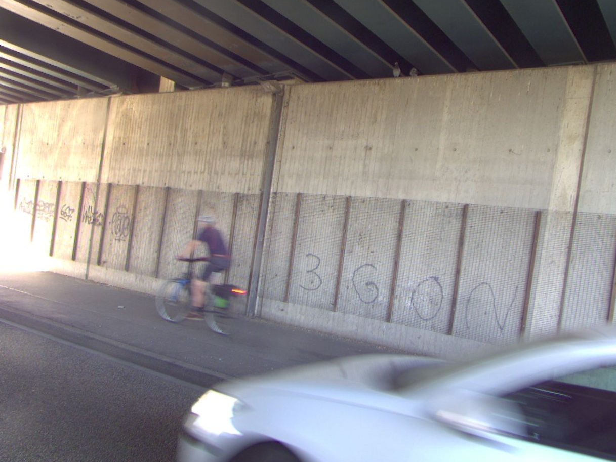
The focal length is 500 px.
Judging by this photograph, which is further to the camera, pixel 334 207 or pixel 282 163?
pixel 282 163

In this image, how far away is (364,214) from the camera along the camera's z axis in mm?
8833

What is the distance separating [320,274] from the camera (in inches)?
360

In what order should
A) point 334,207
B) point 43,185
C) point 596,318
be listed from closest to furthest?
1. point 596,318
2. point 334,207
3. point 43,185

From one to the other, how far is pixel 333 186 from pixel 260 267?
217 centimetres

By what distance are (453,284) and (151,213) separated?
7.26 metres

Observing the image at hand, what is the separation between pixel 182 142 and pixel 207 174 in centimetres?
115

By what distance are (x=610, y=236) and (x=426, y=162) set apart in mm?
2924

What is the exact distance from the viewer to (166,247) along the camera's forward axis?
11.4 meters

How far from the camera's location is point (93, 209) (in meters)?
13.0

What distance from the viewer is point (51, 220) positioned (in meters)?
13.9

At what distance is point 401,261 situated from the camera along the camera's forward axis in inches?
328

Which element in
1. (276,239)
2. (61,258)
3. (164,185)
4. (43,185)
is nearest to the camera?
(276,239)

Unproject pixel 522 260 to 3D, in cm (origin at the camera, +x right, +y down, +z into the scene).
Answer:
(318, 42, 733)

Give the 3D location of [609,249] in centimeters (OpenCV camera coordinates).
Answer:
(413, 24, 675)

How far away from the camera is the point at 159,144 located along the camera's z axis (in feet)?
38.9

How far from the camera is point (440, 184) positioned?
8158 millimetres

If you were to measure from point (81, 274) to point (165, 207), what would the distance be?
3410 millimetres

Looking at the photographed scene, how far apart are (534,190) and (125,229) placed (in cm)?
915

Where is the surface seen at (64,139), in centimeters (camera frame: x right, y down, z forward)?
(-663, -237, 1397)

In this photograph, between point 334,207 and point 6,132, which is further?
point 6,132

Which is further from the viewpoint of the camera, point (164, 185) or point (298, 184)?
point (164, 185)

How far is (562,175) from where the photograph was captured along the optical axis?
7238 mm
